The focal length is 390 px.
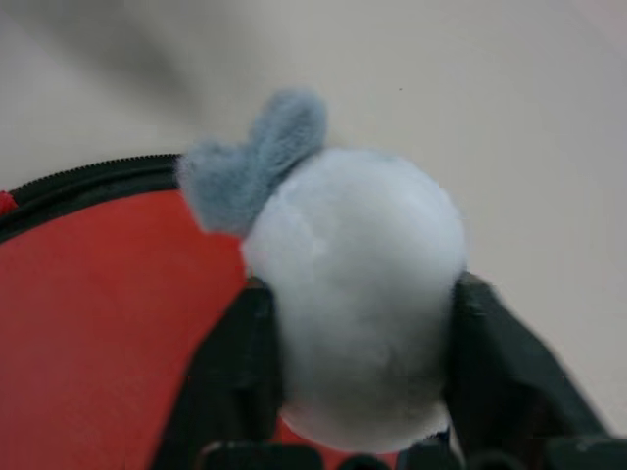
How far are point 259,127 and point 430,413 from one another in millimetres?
74

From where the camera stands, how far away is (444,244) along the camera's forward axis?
0.078 meters

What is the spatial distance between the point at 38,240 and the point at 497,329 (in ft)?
0.464

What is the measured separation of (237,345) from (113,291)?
0.288ft

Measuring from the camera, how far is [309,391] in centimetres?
7.9

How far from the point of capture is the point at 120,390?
0.124 m

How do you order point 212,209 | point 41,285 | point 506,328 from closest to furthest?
point 506,328 → point 212,209 → point 41,285

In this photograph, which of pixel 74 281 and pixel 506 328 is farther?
pixel 74 281

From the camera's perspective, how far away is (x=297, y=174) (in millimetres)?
83

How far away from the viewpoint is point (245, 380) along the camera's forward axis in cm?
6.2

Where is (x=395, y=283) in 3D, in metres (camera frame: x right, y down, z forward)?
(0.016, 0.009, 0.073)

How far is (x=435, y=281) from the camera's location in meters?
0.075

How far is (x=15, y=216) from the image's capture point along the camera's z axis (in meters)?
0.133

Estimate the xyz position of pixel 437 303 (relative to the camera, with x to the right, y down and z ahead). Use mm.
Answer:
(25, 13, 75)

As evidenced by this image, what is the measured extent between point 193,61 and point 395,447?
183mm

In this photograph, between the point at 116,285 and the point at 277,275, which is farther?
the point at 116,285

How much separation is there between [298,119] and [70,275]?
0.324 ft

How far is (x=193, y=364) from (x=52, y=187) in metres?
0.112

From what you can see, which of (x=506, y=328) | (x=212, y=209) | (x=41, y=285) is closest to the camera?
(x=506, y=328)

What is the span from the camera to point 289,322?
7.7 centimetres

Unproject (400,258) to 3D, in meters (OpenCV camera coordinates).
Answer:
(0.017, 0.004, 0.073)

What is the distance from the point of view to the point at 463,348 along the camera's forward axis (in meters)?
0.071

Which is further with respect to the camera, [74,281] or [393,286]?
[74,281]
